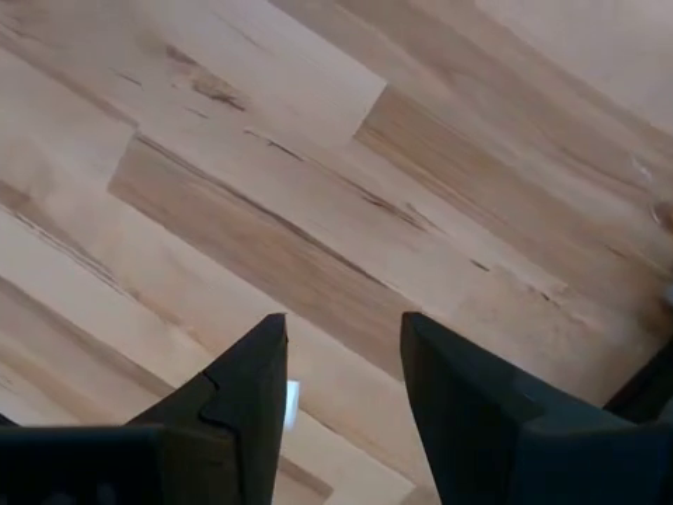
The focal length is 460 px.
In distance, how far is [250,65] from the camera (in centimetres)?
22.7

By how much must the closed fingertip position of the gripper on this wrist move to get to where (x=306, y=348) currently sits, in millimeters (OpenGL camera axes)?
(-22, -38, -157)

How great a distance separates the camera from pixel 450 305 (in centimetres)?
25.5

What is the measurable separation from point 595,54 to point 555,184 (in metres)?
0.062

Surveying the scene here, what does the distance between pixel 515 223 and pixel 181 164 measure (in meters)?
0.180

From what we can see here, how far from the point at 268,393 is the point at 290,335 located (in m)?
0.191

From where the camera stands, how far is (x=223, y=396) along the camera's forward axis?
6.5cm

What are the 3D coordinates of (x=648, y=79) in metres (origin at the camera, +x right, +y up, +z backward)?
(0.146, 0.081, -0.221)

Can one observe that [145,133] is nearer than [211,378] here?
No

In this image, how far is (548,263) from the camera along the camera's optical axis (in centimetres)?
24.6

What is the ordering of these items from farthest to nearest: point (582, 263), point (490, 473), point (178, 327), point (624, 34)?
point (178, 327) > point (582, 263) > point (624, 34) > point (490, 473)

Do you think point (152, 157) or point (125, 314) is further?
point (125, 314)

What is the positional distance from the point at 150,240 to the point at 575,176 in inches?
9.01

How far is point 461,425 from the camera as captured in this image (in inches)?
3.01

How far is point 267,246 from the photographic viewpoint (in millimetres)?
251

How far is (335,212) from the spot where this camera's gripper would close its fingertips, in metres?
0.141

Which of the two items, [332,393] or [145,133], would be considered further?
[332,393]

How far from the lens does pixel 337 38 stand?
0.222 m

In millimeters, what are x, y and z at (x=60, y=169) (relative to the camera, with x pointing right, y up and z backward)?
(-156, 47, -246)

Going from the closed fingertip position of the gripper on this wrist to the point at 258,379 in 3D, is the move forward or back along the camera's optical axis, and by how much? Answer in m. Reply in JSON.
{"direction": "back", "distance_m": 0.039}

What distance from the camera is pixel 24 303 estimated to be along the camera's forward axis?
270 mm

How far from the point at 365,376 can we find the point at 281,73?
0.571 ft

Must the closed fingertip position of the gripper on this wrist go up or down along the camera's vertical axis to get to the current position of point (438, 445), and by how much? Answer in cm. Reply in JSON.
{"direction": "down", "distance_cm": 1.8}

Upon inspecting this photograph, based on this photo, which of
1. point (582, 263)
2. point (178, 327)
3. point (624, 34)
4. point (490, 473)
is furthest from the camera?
point (178, 327)

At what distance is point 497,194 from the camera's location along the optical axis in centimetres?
23.8

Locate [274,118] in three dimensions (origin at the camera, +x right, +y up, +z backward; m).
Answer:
(-0.033, 0.069, -0.234)

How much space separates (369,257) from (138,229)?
0.132 meters
